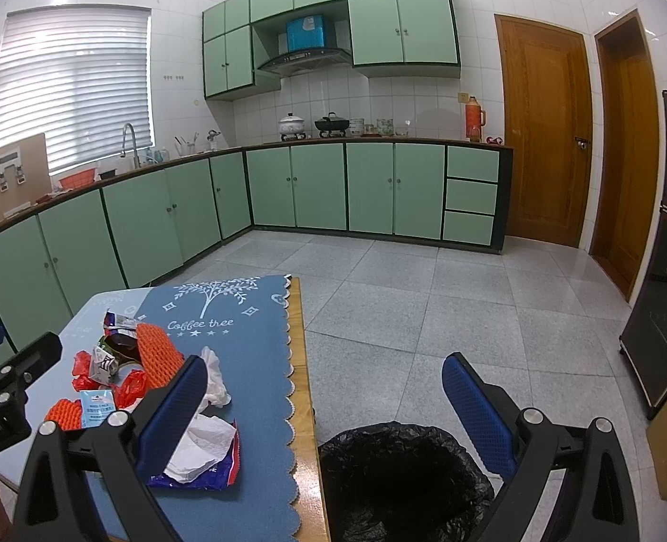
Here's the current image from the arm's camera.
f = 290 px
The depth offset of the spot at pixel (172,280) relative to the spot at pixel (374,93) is -0.43 m.
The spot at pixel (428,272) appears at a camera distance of 1.72 m.
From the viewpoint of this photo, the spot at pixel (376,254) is 2.00 m away.
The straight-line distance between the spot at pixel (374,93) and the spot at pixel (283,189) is 1.19 m.
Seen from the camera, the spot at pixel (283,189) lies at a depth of 2.37 m.
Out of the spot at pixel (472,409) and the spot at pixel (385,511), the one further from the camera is the spot at pixel (385,511).
